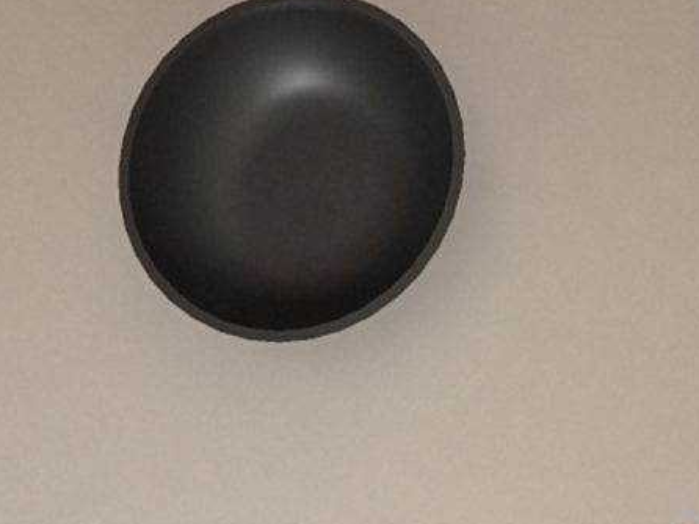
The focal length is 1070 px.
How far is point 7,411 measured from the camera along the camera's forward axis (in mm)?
323

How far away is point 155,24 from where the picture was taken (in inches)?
13.13

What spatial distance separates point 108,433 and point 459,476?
104mm

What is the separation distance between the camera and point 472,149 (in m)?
0.301

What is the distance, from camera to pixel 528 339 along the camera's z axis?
288 millimetres

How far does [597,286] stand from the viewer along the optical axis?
286mm

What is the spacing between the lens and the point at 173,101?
303 millimetres

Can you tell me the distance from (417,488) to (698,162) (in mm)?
115

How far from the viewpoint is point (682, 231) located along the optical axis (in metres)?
0.283

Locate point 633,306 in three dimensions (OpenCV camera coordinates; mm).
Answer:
(75, 12, 283)

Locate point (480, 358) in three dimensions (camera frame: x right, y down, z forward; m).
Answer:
(0.036, 0.026, 0.290)

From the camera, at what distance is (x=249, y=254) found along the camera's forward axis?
307mm

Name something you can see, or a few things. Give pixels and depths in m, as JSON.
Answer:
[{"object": "bowl", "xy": [292, 165], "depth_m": 0.310}]
